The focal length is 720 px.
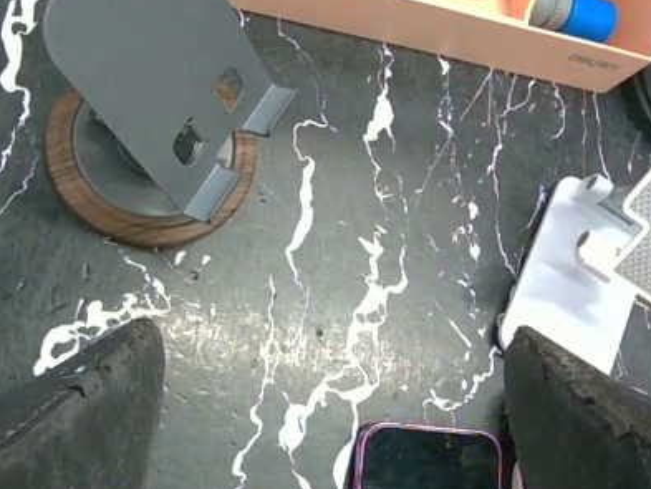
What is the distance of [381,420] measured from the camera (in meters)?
0.335

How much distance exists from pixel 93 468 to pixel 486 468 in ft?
0.865

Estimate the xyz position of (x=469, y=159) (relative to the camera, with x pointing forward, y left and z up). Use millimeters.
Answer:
(386, -78, 45)

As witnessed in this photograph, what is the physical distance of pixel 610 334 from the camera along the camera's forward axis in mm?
376

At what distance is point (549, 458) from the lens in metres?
0.116

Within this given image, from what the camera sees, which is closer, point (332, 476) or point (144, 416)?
point (144, 416)

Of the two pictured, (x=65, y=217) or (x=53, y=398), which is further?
(x=65, y=217)

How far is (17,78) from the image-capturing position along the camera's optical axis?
32.4 cm

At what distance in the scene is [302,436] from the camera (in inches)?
12.72

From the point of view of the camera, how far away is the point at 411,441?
12.99 inches

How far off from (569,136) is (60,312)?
288mm

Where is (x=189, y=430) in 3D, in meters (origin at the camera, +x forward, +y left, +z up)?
(0.310, 0.058, -0.080)

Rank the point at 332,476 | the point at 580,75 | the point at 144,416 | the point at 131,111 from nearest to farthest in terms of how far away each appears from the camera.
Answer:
1. the point at 144,416
2. the point at 131,111
3. the point at 332,476
4. the point at 580,75

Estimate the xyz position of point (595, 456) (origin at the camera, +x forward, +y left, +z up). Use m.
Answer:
(0.096, -0.037, -0.029)

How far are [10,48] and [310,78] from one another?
0.141 m

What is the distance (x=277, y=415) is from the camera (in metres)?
0.322

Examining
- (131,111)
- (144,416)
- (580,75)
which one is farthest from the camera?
(580,75)

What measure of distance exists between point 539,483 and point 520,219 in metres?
0.280

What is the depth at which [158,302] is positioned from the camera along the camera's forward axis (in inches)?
12.56

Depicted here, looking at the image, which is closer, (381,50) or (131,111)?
(131,111)

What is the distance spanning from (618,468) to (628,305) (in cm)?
32.3

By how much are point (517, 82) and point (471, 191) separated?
77mm

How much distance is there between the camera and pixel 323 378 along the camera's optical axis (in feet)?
1.091
